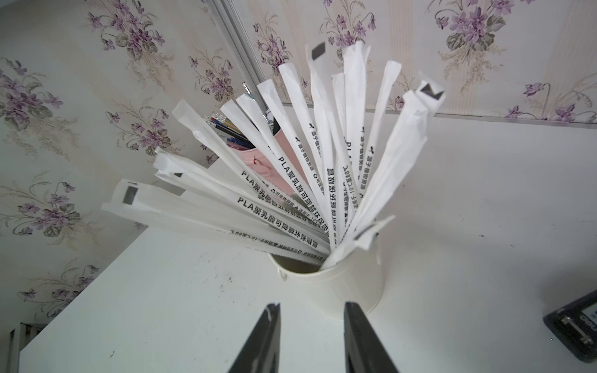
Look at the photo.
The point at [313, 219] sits 22 centimeters from the camera.
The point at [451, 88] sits 38 centimeters from the camera.
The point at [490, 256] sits 23 centimeters from the camera.
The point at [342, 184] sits 19 centimeters from the camera.
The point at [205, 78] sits 60 centimeters from the camera.
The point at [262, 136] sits 22 centimeters from the camera.
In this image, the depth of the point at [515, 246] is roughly 23 centimeters.
